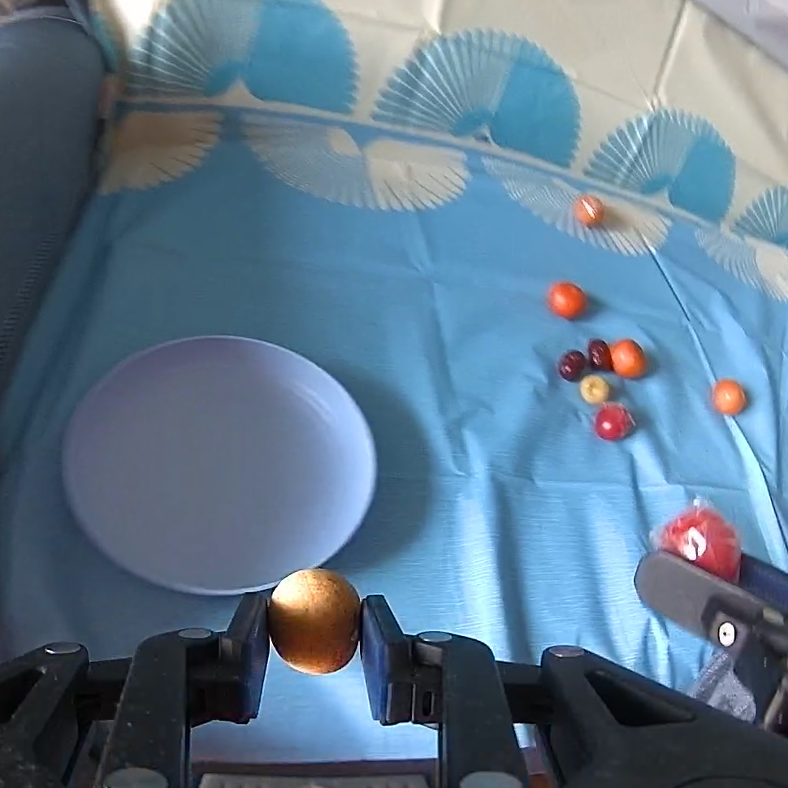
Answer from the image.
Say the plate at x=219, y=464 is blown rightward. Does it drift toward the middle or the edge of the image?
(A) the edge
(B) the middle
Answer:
(B)
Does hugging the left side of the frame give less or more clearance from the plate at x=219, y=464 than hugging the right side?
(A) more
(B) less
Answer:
(B)
